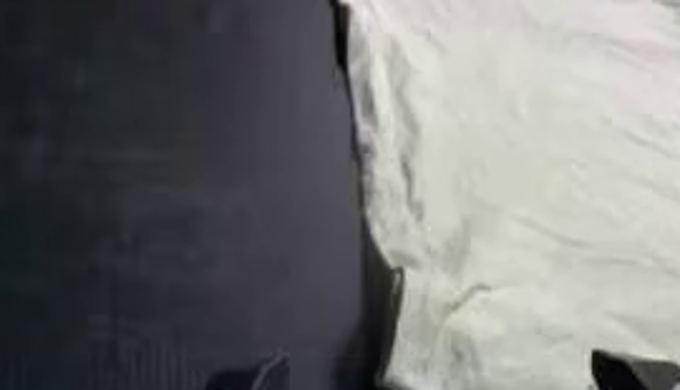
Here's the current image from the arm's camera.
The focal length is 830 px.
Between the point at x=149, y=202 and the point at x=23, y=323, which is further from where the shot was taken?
Looks like the point at x=149, y=202.

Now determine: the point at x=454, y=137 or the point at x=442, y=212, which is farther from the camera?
The point at x=454, y=137 lies farther out.

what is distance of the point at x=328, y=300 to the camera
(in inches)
Looks like 11.0 in.

